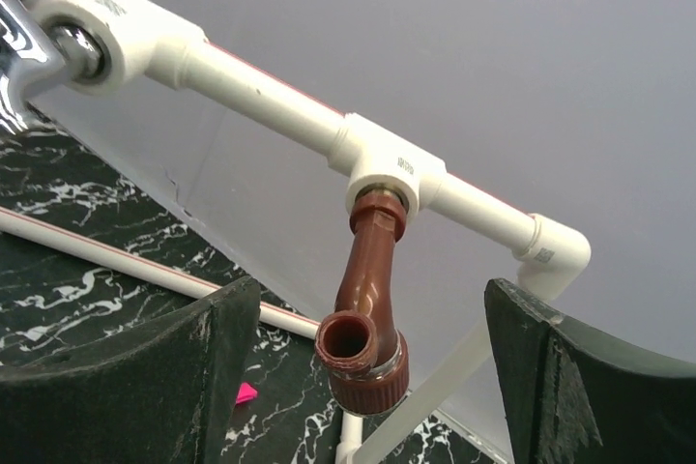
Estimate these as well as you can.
Reading the picture upward from its lower edge, which comes last, the silver faucet located at column 35, row 60 or the reddish-brown faucet located at column 362, row 353?
Answer:
the silver faucet
Making a two-panel strip of the reddish-brown faucet located at column 362, row 353 and the silver faucet located at column 35, row 60 arranged as they are in the photo, which panel goes on the left, the reddish-brown faucet located at column 362, row 353 or the silver faucet located at column 35, row 60?
Answer:
the silver faucet
If the silver faucet located at column 35, row 60 were moved farther out on its current side of the gripper, which way would it go in the image, left or right?
Answer:
left
